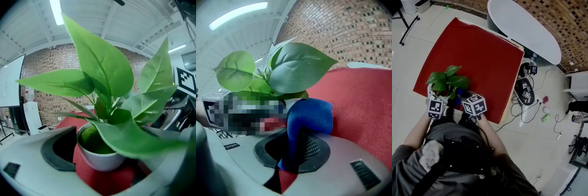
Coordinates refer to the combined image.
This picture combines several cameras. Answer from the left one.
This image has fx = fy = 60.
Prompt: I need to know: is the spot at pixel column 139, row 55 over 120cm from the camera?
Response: yes

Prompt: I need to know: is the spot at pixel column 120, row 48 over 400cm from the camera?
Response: no

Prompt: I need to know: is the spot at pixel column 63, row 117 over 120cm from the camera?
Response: yes

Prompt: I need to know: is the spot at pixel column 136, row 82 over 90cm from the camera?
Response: yes

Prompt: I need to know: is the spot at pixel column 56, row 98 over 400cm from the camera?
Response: no

